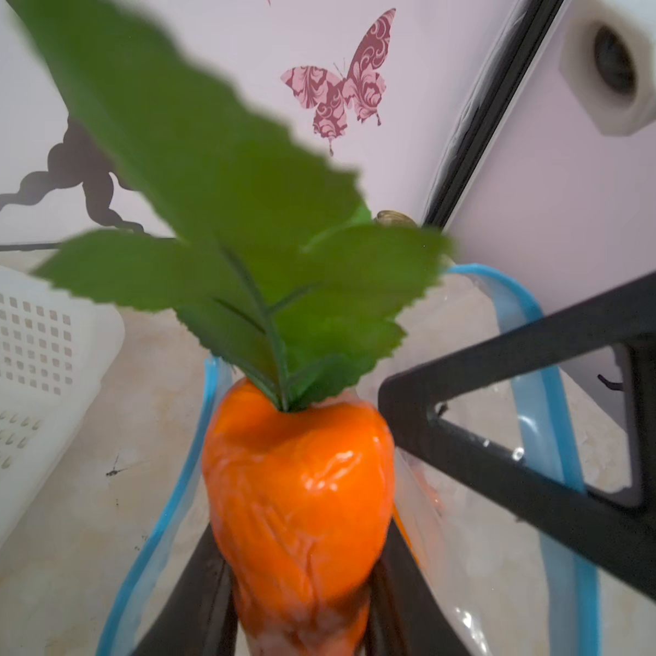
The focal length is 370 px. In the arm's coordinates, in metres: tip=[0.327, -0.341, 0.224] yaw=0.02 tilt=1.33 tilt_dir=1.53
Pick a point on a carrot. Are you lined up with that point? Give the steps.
Carrot: at (298, 472)
Where the gripper would land if it went straight down: (292, 523)
Offset right in the image ≈ -0.008 m
Offset up in the image ≈ -0.008 m, ignoring height (the point only appears above the landing spot because of the viewpoint)
Image right, in the arm's axes = (cos(yaw), sin(yaw)) = (cos(0.02), sin(0.02)) = (1.000, 0.020)
Image up, in the arm's axes = (-sin(yaw), cos(yaw)) = (-0.020, 1.000)
Move = offset right × image right + offset up × image up = -0.008 × (1.000, 0.020) + (-0.008) × (-0.020, 1.000) = (-0.008, -0.008) m
Target = tip + move = (0.327, -0.341) + (-0.008, -0.008) = (0.319, -0.349) m
Length of the move = √((-0.008)² + (-0.008)²) = 0.011 m
Lined up (within 0.02 m)? 0.011 < 0.02, so yes
